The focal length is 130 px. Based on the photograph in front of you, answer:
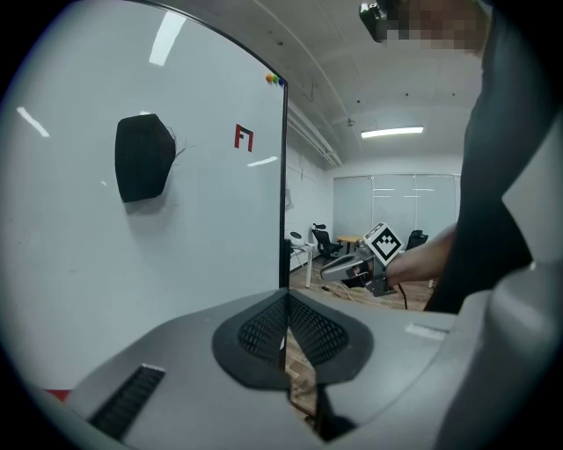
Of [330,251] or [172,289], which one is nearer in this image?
[172,289]

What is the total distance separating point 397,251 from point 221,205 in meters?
0.37

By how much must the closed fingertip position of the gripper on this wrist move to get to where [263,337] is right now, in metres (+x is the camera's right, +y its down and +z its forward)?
(-0.021, 0.021, -0.038)

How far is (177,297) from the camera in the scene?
175 mm

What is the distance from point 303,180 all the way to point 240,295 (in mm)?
2850

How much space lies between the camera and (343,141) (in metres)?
3.16

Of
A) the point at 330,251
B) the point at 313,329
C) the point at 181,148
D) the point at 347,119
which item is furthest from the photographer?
the point at 330,251

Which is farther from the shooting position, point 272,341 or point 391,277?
point 391,277

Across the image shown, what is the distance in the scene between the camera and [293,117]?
1727mm

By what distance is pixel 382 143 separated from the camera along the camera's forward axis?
103.96 inches

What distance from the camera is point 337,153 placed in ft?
10.94

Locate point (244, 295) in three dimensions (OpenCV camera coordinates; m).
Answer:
(-0.091, 0.173, 0.292)

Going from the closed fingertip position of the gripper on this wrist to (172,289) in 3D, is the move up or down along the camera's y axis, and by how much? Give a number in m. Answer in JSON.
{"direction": "down", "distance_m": 0.056}

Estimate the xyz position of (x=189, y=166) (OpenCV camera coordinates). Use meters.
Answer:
(-0.155, -0.097, 0.185)

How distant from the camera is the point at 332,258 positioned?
320.2 centimetres

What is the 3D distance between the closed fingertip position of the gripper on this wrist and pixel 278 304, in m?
0.03

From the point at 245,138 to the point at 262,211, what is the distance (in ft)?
0.58

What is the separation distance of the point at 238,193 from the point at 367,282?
35.8 cm

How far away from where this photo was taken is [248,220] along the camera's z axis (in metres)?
0.29

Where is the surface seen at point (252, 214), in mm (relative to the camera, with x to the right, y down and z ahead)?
(-71, -24, 300)

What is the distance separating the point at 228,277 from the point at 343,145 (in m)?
4.25

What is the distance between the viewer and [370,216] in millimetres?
3001

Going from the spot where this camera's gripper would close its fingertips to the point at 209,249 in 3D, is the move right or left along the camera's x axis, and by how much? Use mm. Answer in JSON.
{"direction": "left", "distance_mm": 143}

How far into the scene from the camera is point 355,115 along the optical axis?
6.297 feet

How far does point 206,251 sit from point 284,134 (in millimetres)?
390

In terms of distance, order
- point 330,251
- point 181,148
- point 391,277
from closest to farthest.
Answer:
point 181,148
point 391,277
point 330,251

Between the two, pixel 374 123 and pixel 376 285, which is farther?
pixel 374 123
